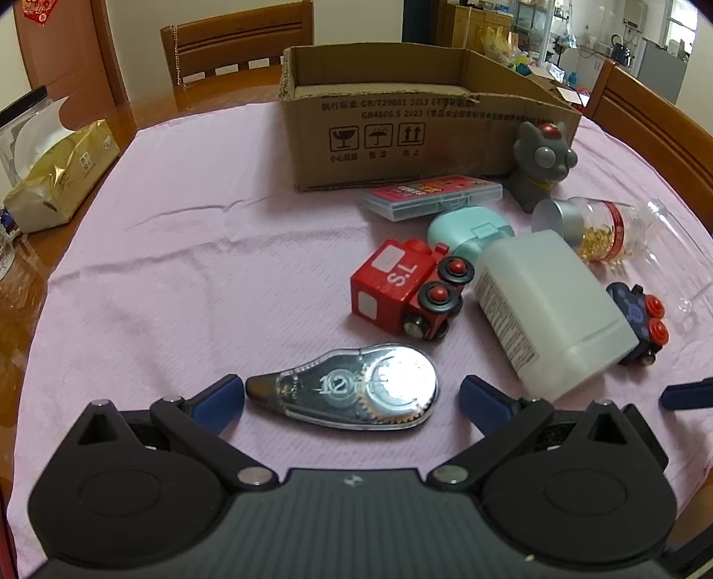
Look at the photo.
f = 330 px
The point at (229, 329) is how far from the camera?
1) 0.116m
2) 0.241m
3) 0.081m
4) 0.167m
4) 0.167m
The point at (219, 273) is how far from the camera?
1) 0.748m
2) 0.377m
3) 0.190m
3) 0.190m
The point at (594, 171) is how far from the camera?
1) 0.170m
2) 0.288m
2) 0.288m
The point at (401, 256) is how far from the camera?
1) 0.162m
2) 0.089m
1) 0.162m
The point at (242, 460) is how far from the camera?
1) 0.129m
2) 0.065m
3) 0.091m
2) 0.065m
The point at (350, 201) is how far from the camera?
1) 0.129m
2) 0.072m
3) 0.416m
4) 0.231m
4) 0.231m
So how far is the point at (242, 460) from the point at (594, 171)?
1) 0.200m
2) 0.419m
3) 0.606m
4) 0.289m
2) 0.419m
